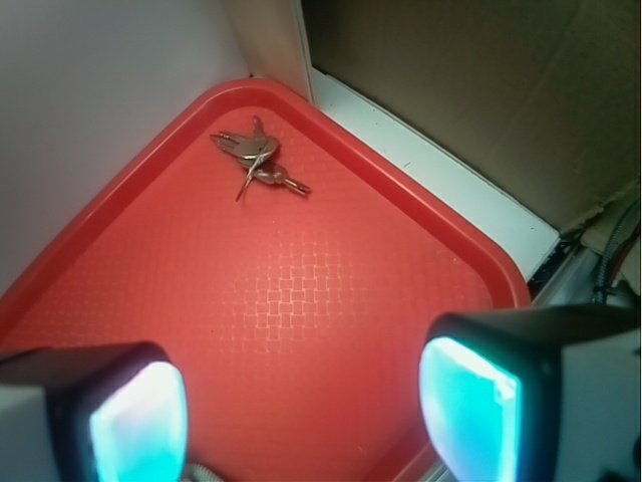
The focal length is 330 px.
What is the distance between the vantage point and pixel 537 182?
209 mm

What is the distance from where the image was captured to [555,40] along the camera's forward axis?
136 mm

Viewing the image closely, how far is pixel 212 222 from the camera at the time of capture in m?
0.25

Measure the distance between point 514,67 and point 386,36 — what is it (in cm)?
8.3

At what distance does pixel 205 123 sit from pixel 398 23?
166 millimetres

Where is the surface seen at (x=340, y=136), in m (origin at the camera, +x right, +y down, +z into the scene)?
(0.026, -0.079, 0.239)

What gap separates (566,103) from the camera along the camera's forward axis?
156 millimetres

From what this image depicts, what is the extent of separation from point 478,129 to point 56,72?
0.883ft

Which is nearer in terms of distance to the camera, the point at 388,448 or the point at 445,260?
the point at 388,448

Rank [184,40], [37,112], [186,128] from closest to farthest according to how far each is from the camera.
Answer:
1. [37,112]
2. [184,40]
3. [186,128]

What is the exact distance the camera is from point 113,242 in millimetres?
259

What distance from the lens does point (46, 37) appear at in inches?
6.70

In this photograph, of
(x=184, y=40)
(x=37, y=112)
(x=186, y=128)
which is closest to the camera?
(x=37, y=112)

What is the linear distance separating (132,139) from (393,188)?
0.20 meters

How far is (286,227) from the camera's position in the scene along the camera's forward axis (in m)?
0.24

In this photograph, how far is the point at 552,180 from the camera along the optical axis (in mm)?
198

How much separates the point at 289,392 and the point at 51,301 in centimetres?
20.3

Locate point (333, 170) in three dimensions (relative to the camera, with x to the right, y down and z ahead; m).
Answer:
(0.022, -0.057, 0.251)

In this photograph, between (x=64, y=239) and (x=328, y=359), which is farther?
(x=64, y=239)

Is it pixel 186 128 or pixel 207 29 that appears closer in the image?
pixel 207 29

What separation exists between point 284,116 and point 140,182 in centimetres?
12.8

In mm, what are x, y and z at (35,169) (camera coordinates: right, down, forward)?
(-186, -53, 214)

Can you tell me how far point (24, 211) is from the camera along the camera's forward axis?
22.6cm
